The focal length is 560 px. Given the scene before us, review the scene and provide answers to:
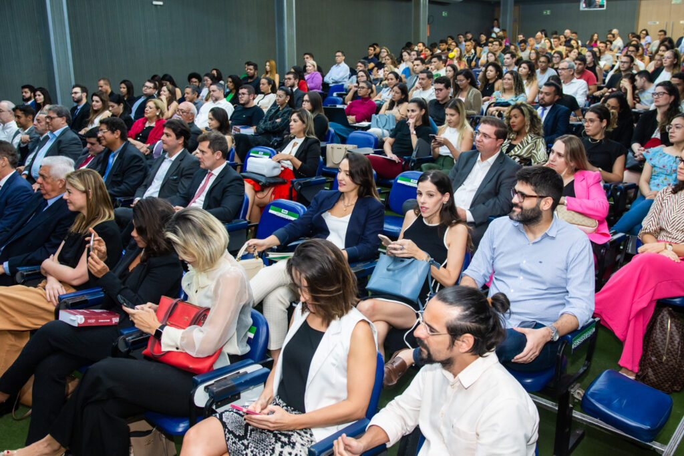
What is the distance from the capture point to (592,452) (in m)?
2.49

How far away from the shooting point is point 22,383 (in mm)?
2729

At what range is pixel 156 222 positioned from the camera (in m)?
2.73

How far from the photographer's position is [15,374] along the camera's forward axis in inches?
106

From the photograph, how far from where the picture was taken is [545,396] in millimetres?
2844

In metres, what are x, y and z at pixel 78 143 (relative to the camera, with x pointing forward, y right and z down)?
(5.93, -2.80, -0.90)

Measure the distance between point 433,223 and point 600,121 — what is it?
90.5 inches

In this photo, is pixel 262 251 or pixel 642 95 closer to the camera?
pixel 262 251

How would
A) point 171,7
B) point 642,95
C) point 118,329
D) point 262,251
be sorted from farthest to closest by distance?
point 171,7 > point 642,95 > point 262,251 > point 118,329

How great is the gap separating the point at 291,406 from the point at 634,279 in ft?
6.20

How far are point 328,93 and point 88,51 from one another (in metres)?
4.59

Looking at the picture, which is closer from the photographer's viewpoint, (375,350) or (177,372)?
(375,350)

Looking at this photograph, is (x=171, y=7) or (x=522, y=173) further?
(x=171, y=7)

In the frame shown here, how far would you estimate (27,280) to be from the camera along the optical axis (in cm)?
334

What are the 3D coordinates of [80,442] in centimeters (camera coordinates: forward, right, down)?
(227, -106, 87)

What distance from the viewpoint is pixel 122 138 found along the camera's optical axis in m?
5.15

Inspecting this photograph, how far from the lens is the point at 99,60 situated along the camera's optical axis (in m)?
10.6

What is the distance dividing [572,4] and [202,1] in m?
12.8

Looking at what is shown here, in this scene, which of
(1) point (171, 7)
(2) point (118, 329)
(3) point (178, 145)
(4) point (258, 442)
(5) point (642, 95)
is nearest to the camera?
(4) point (258, 442)

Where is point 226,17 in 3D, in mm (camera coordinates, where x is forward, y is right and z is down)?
(12352, -2552, -4674)

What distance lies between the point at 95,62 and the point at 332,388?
414 inches

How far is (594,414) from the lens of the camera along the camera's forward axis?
85.3 inches

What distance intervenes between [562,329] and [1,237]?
12.4 ft
